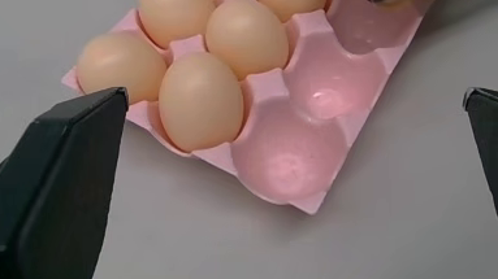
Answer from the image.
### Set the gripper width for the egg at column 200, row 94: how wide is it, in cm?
3.7 centimeters.

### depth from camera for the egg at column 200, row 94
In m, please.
0.217 meters.

